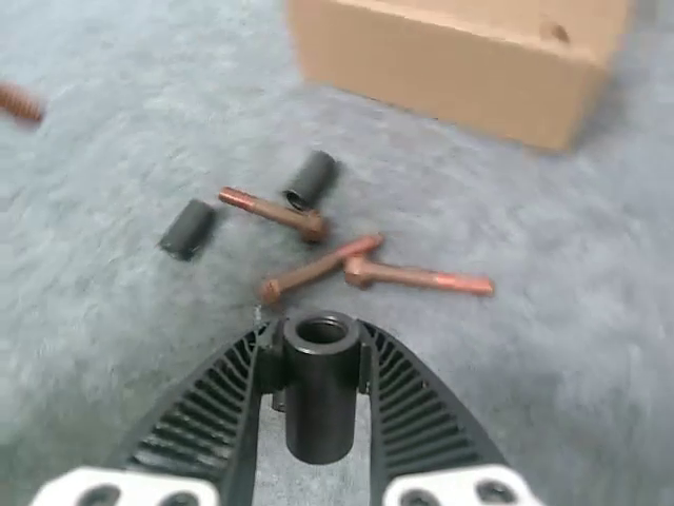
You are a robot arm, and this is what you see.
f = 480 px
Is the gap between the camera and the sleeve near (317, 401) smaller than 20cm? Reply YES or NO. YES
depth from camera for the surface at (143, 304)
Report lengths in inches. 10.5in
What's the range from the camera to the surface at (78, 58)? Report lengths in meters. 0.388m
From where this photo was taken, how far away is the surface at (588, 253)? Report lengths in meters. 0.250m
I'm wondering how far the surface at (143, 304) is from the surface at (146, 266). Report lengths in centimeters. 2.4cm
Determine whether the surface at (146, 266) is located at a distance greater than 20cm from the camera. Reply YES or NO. YES
